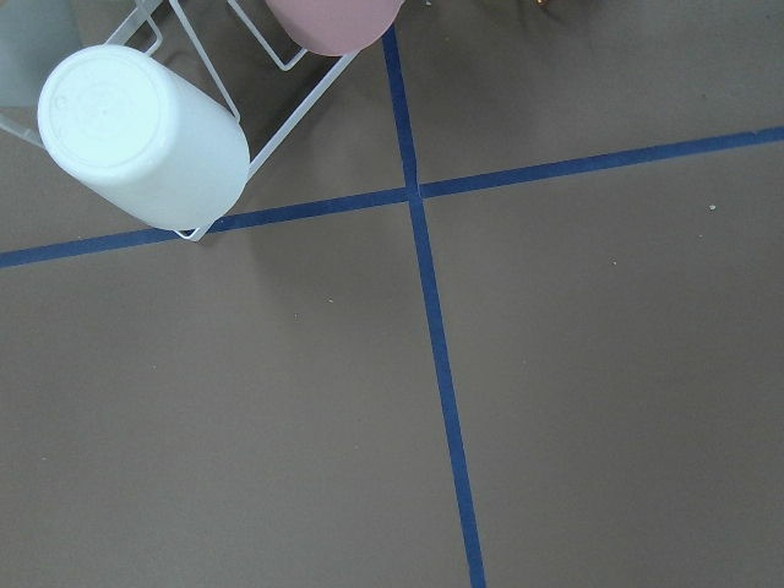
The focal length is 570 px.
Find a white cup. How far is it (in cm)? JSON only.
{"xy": [137, 134], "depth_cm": 22.0}
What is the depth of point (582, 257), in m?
0.381
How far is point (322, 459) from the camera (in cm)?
37.9
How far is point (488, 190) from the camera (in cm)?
38.3
